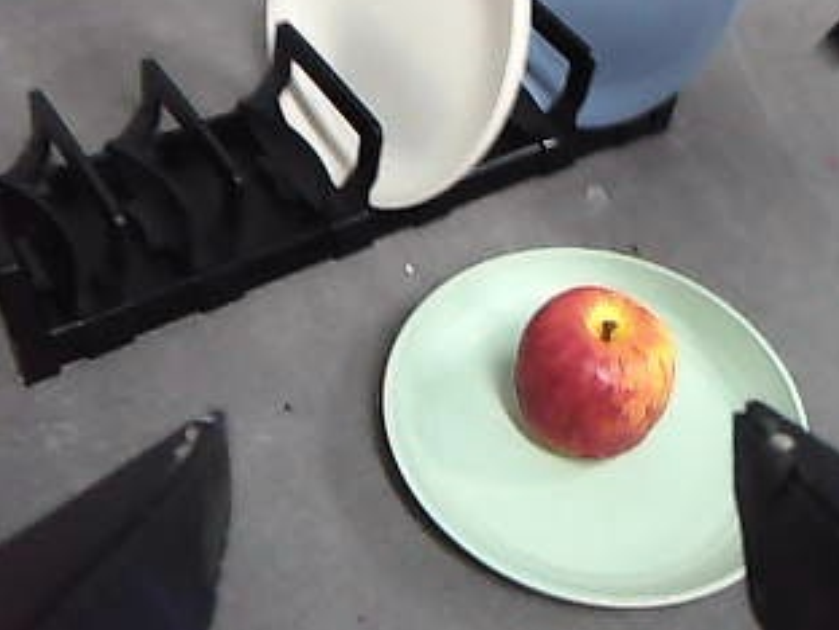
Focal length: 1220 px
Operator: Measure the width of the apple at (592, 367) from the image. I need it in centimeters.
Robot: 7.2 cm
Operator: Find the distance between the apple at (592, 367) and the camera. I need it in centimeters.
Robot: 54.0 cm
